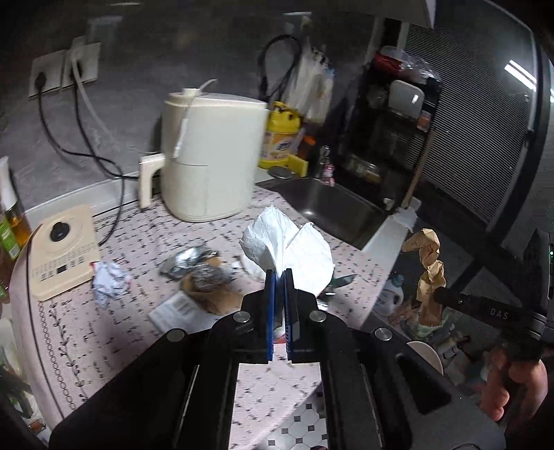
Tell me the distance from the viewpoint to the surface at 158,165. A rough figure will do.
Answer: 37 centimetres
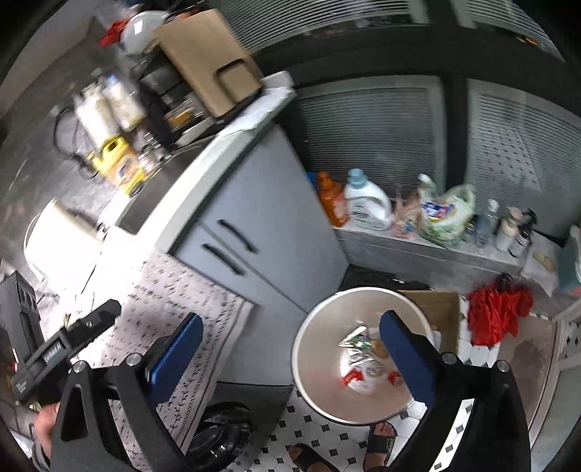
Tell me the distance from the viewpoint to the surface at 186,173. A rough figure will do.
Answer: 43 centimetres
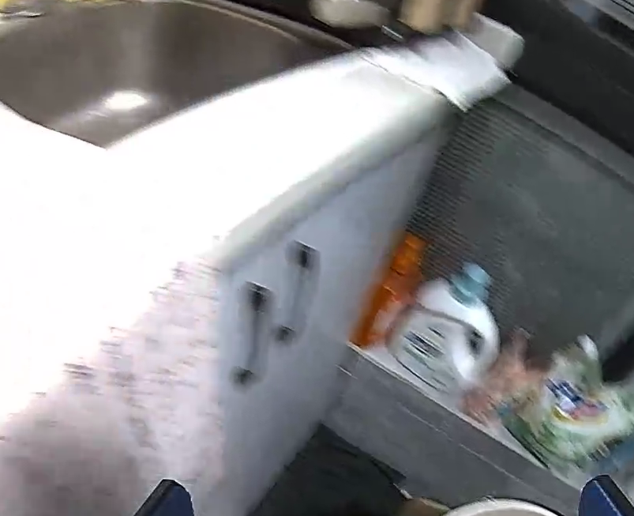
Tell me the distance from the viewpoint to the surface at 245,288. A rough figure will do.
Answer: 34 centimetres
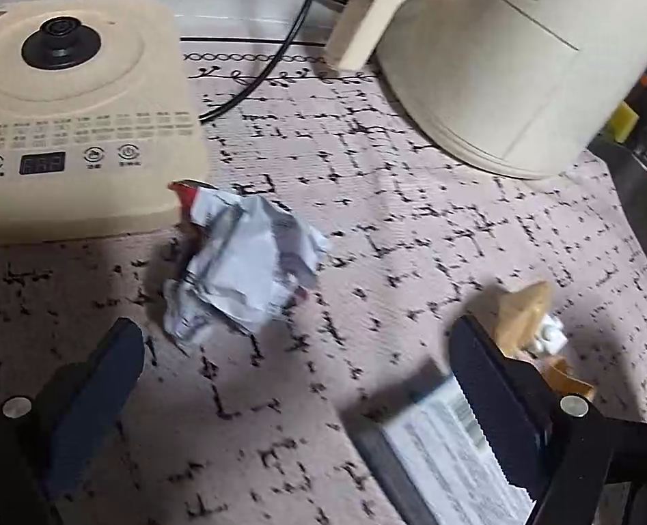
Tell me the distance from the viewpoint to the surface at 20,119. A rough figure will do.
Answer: 17 centimetres
